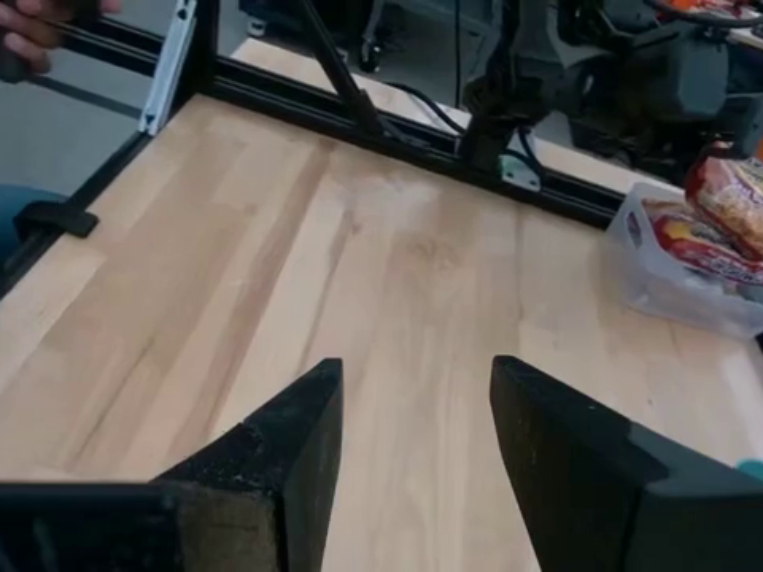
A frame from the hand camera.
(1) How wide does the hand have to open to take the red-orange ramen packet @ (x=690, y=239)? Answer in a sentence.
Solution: I'd say 0.046 meters.
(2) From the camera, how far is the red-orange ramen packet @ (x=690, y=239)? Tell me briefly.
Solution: Somewhere near 0.530 meters.
